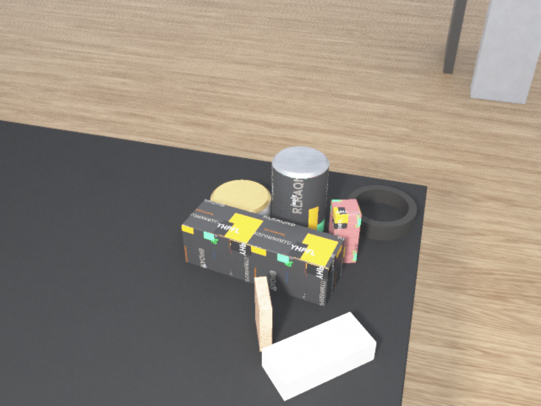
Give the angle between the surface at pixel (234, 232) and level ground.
~0°
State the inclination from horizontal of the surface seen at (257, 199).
~0°
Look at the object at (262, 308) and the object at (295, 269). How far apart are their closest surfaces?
~2 inches
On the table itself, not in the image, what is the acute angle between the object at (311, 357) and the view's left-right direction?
~28°
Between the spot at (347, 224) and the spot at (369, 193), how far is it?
~6 inches
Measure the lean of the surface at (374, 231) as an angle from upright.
~0°
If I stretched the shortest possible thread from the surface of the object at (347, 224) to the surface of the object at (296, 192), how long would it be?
~1 inch
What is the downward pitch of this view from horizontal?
~36°
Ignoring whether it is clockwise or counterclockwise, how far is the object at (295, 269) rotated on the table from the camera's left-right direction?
~24°
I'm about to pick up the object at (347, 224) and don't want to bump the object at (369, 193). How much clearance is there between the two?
~1 inch
